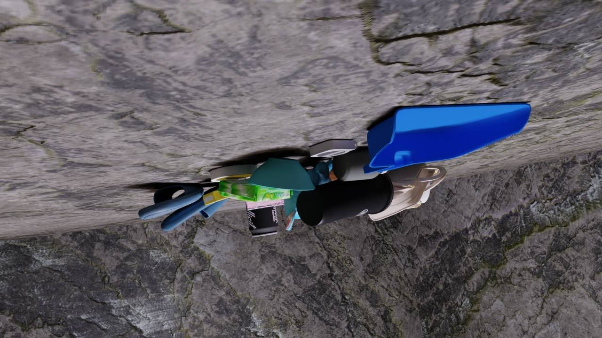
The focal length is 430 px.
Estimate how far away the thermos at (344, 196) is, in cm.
87.4
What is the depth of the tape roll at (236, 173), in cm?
84.7
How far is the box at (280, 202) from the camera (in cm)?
109.9
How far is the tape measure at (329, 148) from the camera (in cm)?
72.6
